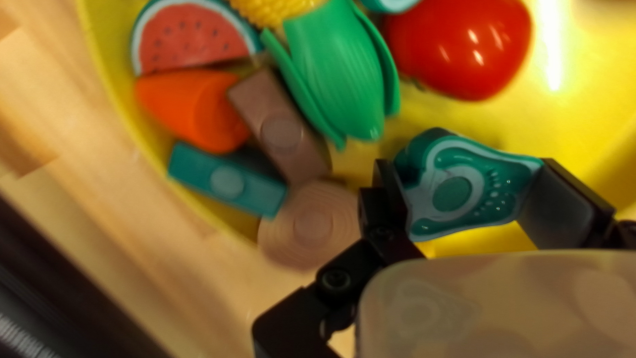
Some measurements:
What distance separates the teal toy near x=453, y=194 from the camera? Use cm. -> 14.2
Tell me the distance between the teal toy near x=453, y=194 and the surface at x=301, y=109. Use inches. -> 2.8
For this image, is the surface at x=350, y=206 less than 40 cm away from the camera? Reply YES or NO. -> YES
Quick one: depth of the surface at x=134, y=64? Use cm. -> 13.6
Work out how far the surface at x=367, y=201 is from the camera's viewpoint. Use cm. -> 13.3
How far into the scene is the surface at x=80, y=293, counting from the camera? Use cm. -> 21.8
